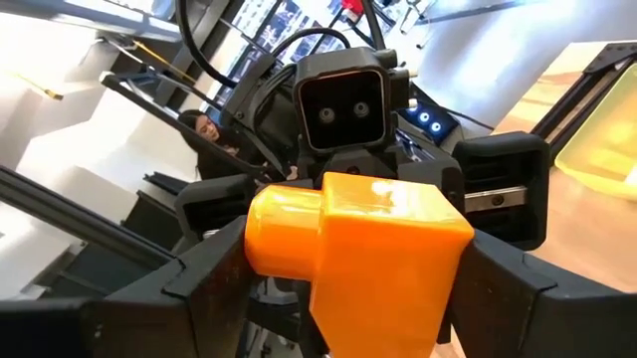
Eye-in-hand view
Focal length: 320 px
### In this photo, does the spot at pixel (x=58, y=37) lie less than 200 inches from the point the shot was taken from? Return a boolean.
true

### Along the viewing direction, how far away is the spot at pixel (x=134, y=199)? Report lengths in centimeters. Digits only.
377.4

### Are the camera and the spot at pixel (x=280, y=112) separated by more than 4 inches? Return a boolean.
true

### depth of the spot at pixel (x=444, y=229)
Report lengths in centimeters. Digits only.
8.0

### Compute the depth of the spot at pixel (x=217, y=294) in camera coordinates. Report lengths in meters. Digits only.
0.071

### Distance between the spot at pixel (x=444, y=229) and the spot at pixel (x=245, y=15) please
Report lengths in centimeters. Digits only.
460.7

